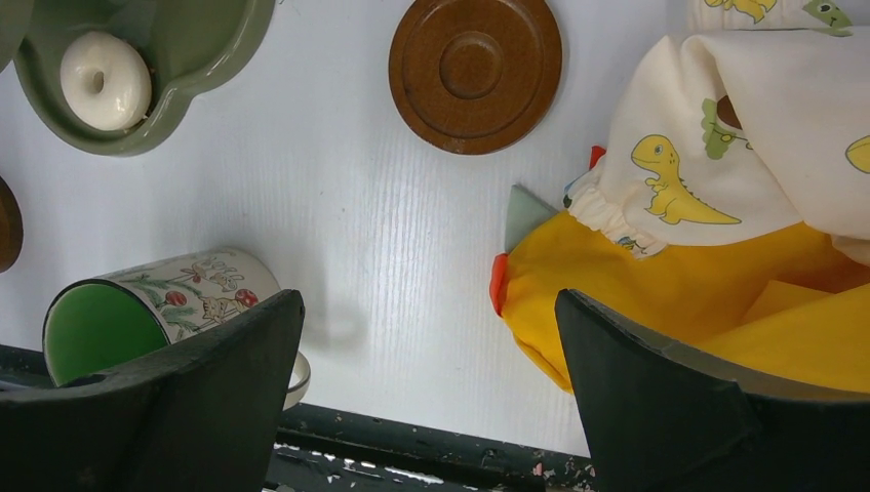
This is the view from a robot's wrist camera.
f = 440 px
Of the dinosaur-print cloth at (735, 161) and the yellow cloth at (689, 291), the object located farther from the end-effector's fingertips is the yellow cloth.
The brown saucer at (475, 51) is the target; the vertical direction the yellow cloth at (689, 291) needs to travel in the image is up.
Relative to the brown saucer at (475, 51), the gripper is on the left.
